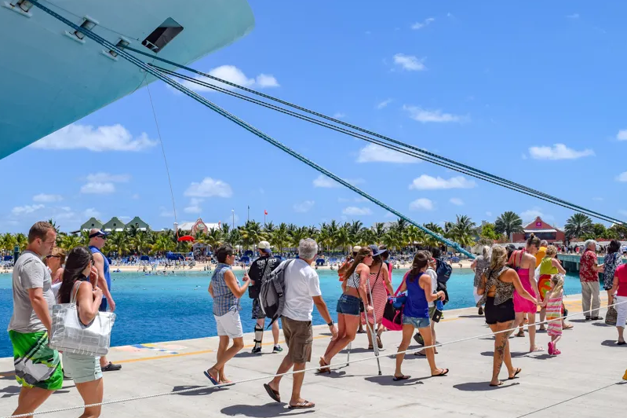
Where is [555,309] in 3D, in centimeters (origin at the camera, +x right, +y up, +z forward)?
(333, -138, 845)

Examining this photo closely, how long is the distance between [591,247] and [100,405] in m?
9.44

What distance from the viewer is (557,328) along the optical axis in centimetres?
807

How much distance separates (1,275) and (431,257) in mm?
56639

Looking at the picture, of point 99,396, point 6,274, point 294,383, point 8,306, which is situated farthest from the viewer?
point 6,274

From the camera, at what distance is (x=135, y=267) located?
69765 mm

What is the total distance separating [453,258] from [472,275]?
17489 mm

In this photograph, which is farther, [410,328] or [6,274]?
[6,274]

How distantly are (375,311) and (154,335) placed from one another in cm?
1027

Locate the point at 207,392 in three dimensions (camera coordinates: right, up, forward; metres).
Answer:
(-1.05, -1.81, 5.97)

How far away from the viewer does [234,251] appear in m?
6.54

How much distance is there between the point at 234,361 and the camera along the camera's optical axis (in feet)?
25.2

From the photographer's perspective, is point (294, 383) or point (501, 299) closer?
point (294, 383)

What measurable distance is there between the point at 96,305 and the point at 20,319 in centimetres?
60

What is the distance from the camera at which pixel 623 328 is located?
8.75 metres

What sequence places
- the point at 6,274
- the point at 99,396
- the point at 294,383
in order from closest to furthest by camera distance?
the point at 99,396, the point at 294,383, the point at 6,274

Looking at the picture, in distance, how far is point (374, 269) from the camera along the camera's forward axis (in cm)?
747

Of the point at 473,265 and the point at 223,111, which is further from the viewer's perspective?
the point at 473,265

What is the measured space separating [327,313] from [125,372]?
8.72ft

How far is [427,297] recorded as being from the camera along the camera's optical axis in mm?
6685

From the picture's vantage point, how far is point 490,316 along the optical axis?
6468 millimetres

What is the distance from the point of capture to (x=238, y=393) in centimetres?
594

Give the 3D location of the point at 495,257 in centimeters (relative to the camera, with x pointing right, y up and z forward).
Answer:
(195, -52, 654)
